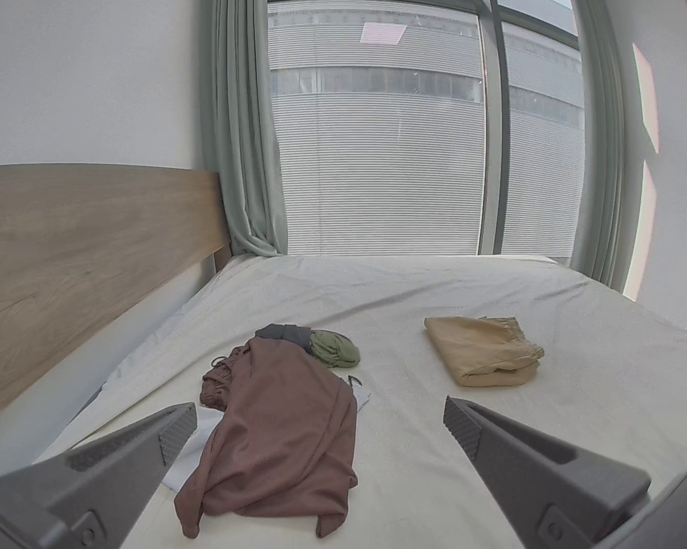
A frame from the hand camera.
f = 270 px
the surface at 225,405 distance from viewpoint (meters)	0.390
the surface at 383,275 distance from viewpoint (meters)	1.174
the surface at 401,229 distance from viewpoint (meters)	1.620
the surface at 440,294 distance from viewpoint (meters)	0.961
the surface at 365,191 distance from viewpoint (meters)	1.530
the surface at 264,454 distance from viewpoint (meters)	0.311
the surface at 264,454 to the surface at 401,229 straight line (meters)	1.483
